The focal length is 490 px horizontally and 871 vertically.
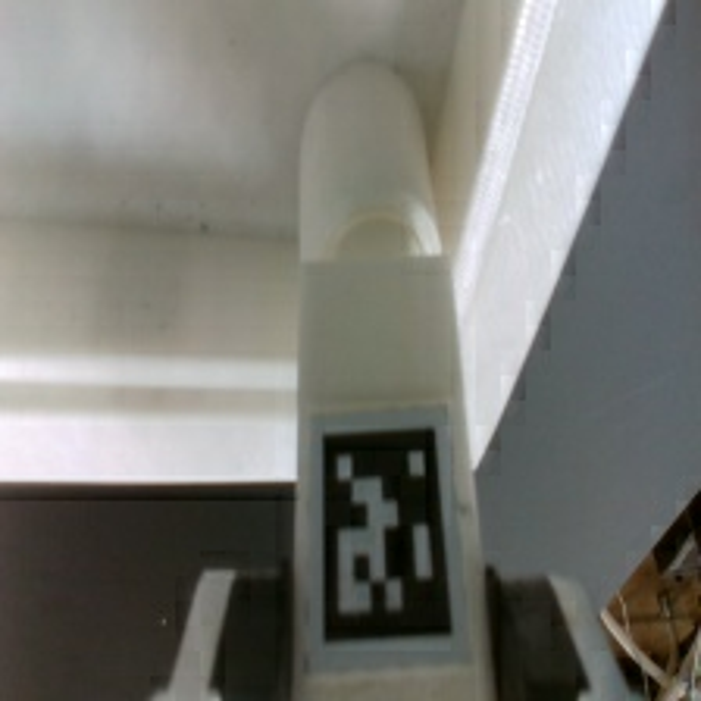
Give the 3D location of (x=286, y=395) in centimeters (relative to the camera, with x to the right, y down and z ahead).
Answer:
(-1.9, 0.8, 13.4)

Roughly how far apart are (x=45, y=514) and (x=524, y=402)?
0.647ft

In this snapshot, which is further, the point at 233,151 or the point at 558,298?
the point at 558,298

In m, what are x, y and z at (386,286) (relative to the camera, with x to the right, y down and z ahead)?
(0.005, -0.006, 0.084)

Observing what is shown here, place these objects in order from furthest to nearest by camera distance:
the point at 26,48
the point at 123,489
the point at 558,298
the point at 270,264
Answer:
the point at 123,489, the point at 558,298, the point at 270,264, the point at 26,48

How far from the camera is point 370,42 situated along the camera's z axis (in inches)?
4.69

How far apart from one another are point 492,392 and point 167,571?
16.9 centimetres

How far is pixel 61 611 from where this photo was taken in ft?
0.809

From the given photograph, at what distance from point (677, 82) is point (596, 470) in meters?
0.122

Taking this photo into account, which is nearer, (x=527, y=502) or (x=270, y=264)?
(x=270, y=264)

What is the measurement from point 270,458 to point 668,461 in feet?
0.633

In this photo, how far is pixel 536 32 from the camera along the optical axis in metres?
0.091

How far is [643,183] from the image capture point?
5.92 inches

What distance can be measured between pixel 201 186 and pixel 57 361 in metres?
0.043

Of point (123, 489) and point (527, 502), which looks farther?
point (527, 502)

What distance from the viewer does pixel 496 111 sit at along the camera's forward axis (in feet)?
0.321

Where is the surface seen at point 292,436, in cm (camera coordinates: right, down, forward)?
(-1.8, 1.4, 13.8)

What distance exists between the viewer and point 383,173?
10.9 cm

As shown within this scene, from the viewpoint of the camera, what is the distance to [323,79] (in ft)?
0.401

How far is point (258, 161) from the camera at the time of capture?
5.18 inches

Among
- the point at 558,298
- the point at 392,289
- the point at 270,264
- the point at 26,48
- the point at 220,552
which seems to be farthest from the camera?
the point at 220,552

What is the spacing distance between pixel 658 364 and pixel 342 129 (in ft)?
0.488

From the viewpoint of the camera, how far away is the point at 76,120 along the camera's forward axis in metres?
0.121
